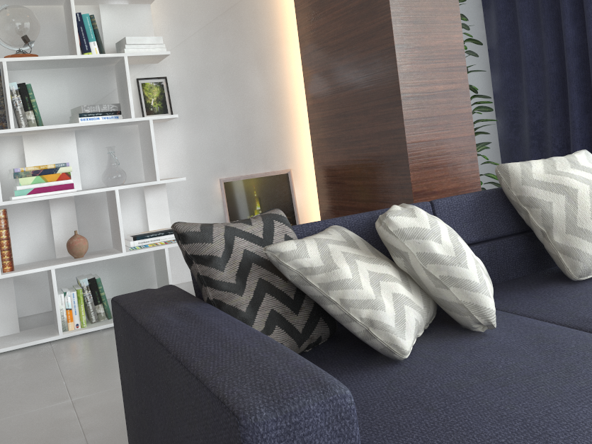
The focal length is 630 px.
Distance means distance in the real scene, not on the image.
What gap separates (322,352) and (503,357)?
17.7 inches

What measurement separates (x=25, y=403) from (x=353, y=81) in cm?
225

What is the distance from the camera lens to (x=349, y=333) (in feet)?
5.76

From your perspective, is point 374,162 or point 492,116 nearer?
point 374,162

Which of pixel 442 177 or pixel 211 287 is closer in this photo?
pixel 211 287

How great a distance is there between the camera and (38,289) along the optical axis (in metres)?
3.53

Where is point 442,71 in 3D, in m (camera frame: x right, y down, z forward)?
(0.77, -0.79, 3.23)

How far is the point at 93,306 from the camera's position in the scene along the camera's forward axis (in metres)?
3.45

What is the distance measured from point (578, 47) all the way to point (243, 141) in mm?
2290

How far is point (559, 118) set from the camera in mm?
4241

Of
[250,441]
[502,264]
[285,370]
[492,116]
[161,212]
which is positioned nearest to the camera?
[250,441]

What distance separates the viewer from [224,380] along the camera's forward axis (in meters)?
0.97

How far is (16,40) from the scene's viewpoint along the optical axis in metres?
3.14

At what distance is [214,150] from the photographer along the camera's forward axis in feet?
12.9

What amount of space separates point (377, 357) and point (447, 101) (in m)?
2.08

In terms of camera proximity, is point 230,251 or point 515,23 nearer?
point 230,251

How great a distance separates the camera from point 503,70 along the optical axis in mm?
4577

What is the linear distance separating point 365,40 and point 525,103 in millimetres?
1718

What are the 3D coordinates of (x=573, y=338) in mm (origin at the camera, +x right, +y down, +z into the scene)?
(660, 274, 1521)

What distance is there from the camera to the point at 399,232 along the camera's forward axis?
162 centimetres

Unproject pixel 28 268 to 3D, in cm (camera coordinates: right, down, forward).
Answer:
(-138, 23, 329)

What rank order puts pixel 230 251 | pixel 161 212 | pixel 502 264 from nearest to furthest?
pixel 230 251
pixel 502 264
pixel 161 212

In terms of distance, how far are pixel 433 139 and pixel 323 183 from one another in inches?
38.6
